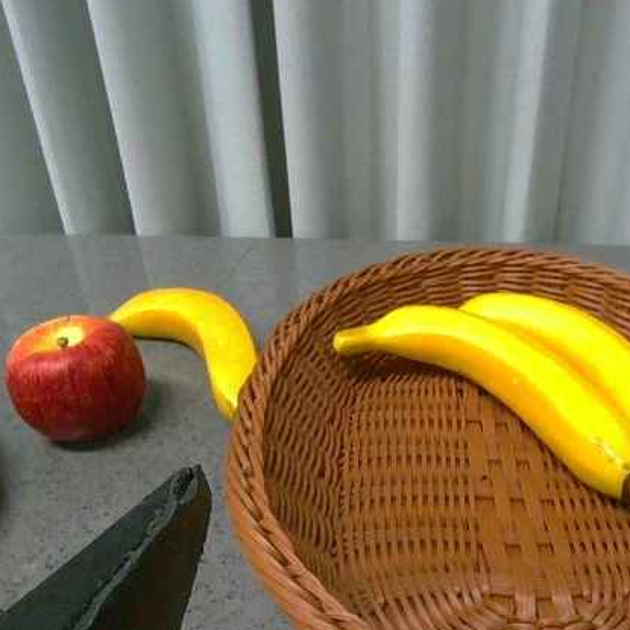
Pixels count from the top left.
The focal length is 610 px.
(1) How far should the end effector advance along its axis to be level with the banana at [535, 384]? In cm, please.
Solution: That'd be 19.7 centimetres.
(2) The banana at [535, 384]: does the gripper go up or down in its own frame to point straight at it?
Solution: In the gripper's own frame, pointing straight at the banana at [535, 384] requires the gripper to move down.
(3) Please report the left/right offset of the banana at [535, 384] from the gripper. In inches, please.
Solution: That's 2.8 inches to the right.
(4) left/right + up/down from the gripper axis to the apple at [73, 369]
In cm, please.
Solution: Aligning the claw with the apple at [73, 369] in the tool frame takes 17.7 centimetres to the left and 10.4 centimetres down.
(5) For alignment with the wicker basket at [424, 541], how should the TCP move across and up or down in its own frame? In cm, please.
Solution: Shift 0.9 centimetres to the right and 14.6 centimetres down.
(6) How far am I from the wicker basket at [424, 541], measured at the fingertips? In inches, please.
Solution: 7.4 inches.
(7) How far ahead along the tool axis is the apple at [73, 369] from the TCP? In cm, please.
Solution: Looks like 19.6 centimetres.
